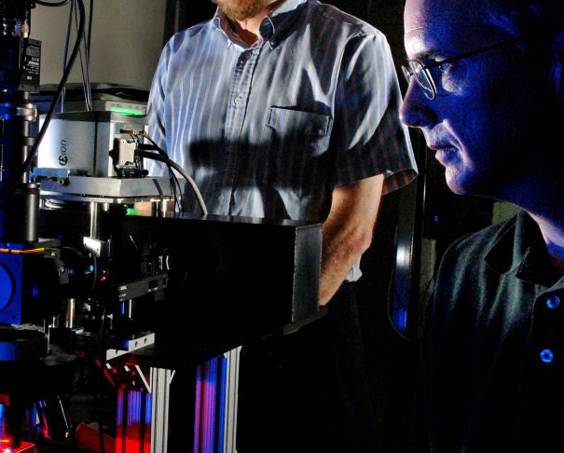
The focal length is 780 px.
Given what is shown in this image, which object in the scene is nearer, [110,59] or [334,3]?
[110,59]

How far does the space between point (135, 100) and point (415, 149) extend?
55.6 inches

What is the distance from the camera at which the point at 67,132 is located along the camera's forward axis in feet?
4.88

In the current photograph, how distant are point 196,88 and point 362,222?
1.91ft

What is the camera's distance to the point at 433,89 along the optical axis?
99 centimetres

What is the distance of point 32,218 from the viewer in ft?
3.50

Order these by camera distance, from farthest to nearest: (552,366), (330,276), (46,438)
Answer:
(330,276)
(46,438)
(552,366)

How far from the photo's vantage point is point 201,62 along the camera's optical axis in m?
2.10

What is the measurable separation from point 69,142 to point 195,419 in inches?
29.8

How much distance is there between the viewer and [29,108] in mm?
1077

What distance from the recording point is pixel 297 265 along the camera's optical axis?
1342 millimetres

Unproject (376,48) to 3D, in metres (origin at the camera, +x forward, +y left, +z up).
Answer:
(2.00, -0.24, 0.46)

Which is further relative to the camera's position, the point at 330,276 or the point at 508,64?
the point at 330,276

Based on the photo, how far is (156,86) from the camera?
7.23ft

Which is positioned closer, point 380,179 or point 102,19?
point 380,179

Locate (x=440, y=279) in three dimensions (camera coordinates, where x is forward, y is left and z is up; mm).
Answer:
(1141, -230, -76)

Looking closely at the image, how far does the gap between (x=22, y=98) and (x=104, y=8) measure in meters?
2.18

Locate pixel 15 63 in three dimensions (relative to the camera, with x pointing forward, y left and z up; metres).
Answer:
(1.06, 0.37, 0.23)

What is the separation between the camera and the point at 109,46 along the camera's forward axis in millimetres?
3168

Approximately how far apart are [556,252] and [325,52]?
3.69ft

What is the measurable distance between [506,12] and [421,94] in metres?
0.14

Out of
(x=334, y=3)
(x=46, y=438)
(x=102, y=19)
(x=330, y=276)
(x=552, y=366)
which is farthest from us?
(x=334, y=3)

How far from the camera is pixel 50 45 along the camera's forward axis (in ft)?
9.17
